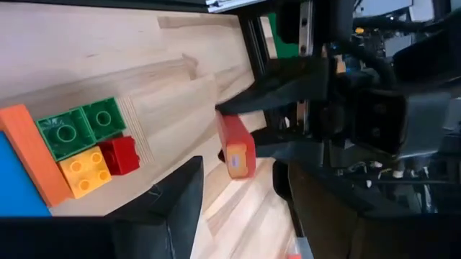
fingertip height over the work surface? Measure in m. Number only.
0.167

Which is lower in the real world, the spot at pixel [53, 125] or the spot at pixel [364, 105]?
spot at pixel [53, 125]

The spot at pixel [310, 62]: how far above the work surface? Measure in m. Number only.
0.184

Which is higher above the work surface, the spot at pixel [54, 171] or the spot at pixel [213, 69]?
spot at pixel [54, 171]

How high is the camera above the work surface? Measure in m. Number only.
0.218

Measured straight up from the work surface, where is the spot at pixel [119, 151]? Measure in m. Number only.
0.031

